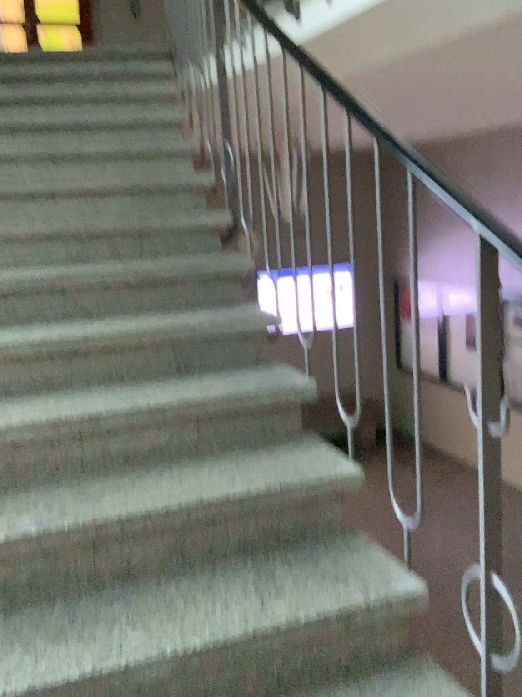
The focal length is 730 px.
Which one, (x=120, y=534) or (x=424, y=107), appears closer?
(x=120, y=534)

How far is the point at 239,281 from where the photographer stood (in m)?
2.70

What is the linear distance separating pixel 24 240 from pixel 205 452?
1227 mm

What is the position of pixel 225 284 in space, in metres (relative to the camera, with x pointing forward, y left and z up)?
(2.68, 0.13, 0.23)

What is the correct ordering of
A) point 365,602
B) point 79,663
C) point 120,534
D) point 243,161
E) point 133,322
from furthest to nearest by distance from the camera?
point 243,161
point 133,322
point 120,534
point 365,602
point 79,663

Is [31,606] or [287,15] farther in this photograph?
[287,15]

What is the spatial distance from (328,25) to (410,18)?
457mm

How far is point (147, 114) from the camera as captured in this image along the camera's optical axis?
3.70 metres

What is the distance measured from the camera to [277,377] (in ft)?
7.53

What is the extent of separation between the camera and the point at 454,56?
10.2ft

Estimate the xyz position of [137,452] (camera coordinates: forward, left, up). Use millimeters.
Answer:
(1923, 325, -272)

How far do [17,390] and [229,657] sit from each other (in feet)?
3.36

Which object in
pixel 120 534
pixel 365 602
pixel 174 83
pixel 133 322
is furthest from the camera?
pixel 174 83

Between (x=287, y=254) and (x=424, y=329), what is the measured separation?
2.96 ft

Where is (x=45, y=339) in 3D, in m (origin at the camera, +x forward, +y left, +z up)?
(2.24, 0.67, 0.03)

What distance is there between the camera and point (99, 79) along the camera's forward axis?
405 centimetres

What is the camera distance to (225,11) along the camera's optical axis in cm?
281

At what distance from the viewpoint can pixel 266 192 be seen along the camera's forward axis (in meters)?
2.44

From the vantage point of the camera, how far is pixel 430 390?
5.09ft

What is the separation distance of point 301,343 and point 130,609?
3.14ft

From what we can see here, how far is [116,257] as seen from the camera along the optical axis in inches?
106

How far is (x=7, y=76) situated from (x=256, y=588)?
3560 millimetres

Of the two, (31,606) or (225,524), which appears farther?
(225,524)
